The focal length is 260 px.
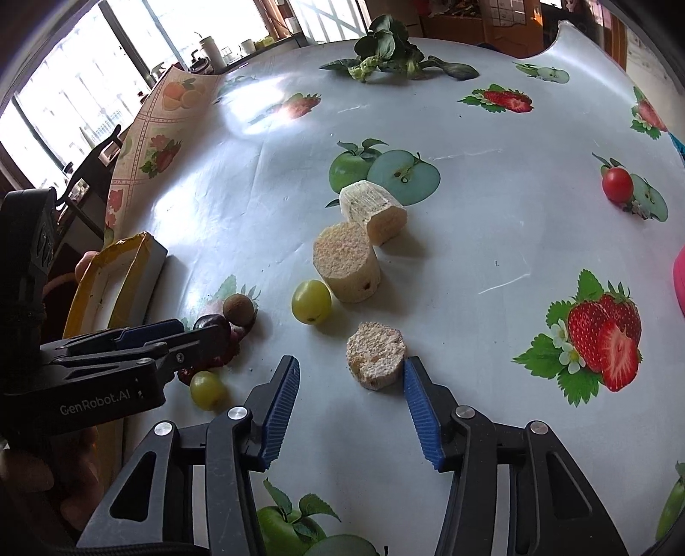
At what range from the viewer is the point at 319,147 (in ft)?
0.730

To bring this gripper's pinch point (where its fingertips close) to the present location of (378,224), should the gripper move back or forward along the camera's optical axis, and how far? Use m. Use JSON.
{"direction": "forward", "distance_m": 0.024}

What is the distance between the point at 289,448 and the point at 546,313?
158 millimetres

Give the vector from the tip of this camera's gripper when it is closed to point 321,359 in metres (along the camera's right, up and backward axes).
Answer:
(-0.017, 0.000, -0.015)

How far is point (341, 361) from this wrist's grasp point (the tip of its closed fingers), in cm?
1.3

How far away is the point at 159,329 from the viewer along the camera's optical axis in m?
0.159

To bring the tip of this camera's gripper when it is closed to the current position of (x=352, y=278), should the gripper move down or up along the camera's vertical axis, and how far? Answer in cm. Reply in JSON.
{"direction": "up", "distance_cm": 4.5}

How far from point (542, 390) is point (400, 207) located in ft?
0.427

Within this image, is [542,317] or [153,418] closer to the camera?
[542,317]

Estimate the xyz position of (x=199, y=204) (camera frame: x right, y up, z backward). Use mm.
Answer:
(-173, 103, -255)

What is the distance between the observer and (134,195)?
323 millimetres

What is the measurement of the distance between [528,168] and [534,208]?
0.154 feet

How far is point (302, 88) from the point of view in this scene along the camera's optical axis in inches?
10.83

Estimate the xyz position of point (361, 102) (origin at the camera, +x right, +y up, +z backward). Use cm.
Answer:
(1.3, 21.6, -23.9)

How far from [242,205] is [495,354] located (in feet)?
0.779

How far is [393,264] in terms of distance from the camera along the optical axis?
16.0 cm

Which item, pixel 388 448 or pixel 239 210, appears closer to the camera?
pixel 388 448

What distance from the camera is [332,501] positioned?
0.102 metres

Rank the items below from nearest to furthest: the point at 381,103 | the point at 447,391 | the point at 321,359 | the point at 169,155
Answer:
the point at 447,391 < the point at 321,359 < the point at 381,103 < the point at 169,155

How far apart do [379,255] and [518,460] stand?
0.448 ft

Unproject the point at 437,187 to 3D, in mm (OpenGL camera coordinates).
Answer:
(65, 79, -176)

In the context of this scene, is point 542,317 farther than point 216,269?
No

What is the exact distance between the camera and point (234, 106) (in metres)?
0.303

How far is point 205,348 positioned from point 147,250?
16.7cm

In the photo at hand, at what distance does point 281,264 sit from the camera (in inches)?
7.37

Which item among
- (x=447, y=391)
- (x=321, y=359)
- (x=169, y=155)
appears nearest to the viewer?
(x=447, y=391)

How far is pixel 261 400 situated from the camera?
0.279ft
